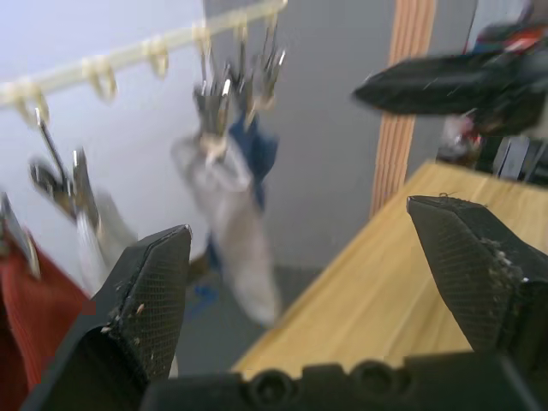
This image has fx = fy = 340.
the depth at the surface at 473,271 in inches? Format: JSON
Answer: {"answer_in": 2.9}
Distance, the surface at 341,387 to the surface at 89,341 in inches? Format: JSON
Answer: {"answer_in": 1.8}
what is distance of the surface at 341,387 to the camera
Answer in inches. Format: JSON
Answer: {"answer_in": 2.1}
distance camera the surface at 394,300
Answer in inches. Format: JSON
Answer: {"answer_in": 13.3}
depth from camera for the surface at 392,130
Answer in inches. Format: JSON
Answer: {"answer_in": 18.0}
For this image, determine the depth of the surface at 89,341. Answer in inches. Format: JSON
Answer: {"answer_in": 2.4}
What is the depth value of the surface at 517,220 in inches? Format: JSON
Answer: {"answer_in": 16.5}
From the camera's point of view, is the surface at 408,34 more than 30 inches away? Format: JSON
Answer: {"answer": false}
